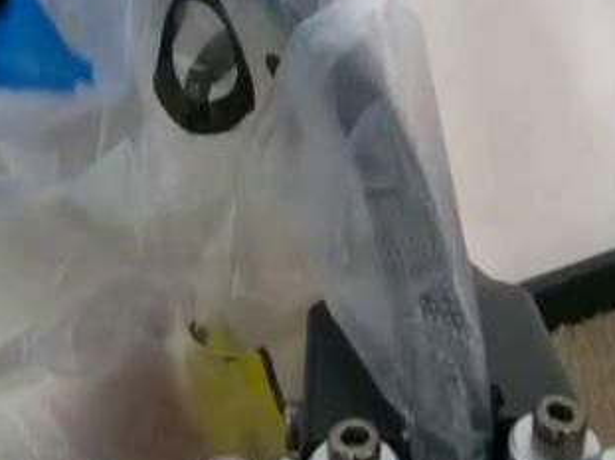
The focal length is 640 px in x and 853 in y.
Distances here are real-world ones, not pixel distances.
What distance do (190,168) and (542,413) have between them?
80 millimetres

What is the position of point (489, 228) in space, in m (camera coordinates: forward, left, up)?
(0.489, -0.140, 0.001)

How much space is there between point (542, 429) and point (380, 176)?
36mm

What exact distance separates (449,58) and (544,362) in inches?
13.37

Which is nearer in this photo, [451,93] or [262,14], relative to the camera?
[262,14]

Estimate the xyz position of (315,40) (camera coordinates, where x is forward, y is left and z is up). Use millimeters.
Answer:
(99, -1, 22)

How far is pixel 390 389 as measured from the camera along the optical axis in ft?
0.32

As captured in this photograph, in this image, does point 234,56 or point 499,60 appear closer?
point 234,56

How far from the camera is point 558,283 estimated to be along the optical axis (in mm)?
519

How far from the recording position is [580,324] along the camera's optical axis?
1.775 feet

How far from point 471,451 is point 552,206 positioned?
0.43 metres

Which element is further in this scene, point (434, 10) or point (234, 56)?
point (434, 10)

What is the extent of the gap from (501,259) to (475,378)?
0.43 m

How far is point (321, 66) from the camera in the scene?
0.323ft

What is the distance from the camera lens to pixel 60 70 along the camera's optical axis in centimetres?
12.9

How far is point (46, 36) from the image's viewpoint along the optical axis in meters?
0.13

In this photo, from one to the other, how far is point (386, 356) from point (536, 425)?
2.3 centimetres

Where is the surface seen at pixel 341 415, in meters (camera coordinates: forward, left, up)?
(0.097, -0.005, -0.021)

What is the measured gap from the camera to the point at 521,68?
431 millimetres

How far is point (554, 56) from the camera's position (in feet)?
1.41

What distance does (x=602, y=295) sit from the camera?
20.94 inches
